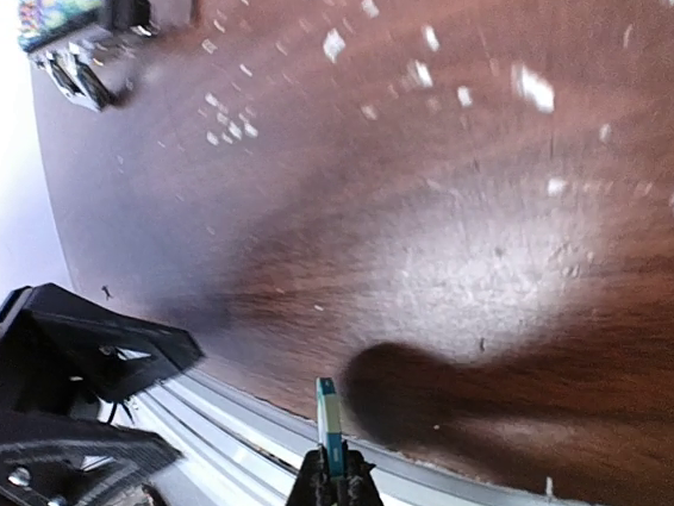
Depth comparison between pixel (641, 247) and pixel (32, 381): which is farther? Tell me briefly.
Pixel (32, 381), it's more distant.
Now find how far pixel (431, 432) is from the teal-and-white chip seen at (328, 414). Roughly is fine. Tell me briefly.
~3 cm
What is the depth value of the teal-and-white chip seen at (328, 414)? Roughly is fine. Tell me briefly.
9 cm.
Depth estimate for pixel (431, 432), please. Roughly is fine. Tell me briefly.
Maybe 10 cm.
